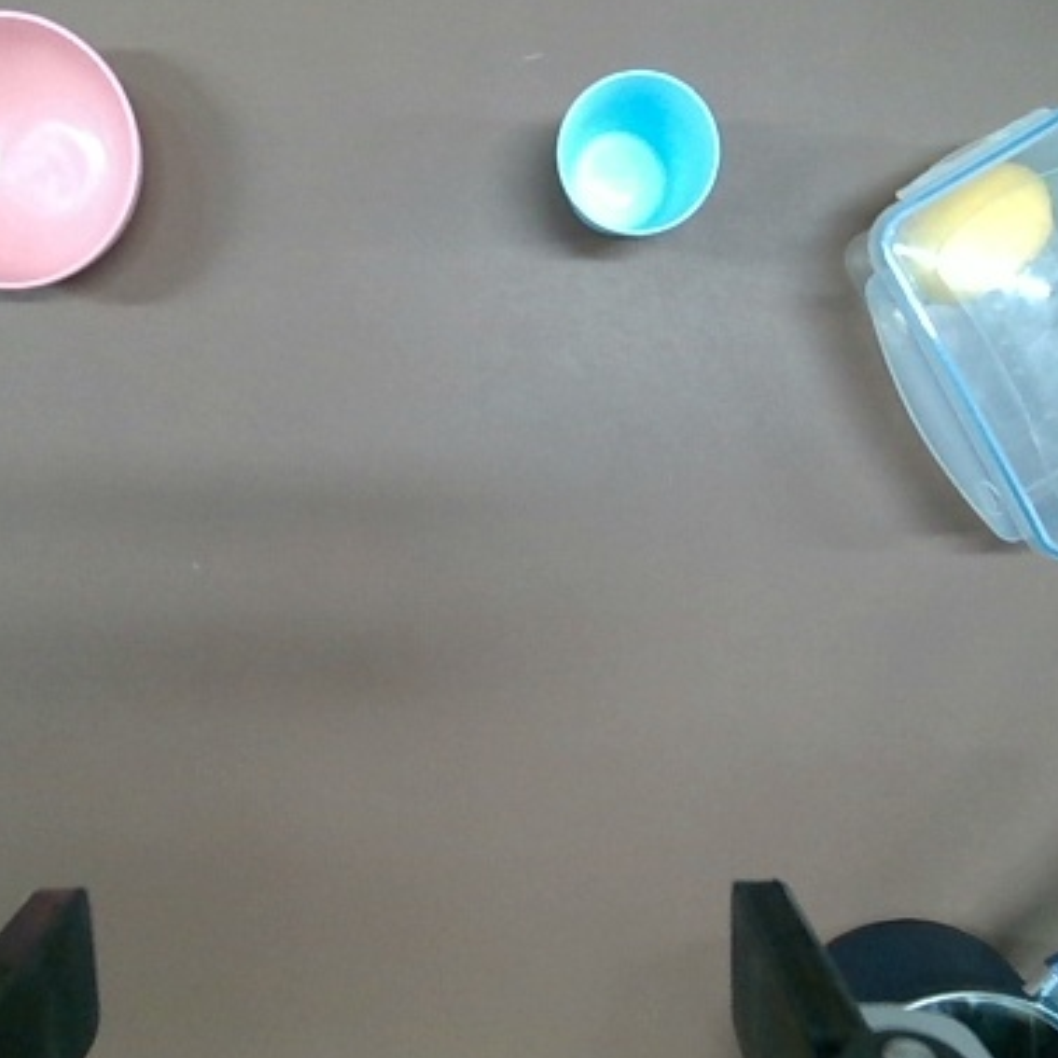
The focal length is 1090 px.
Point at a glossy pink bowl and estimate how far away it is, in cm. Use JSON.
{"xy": [6, 132], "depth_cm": 57.2}
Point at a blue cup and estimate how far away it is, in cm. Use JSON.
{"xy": [639, 135], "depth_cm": 57.7}
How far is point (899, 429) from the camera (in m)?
0.60
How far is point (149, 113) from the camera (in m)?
0.59
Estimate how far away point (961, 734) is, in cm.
62.4
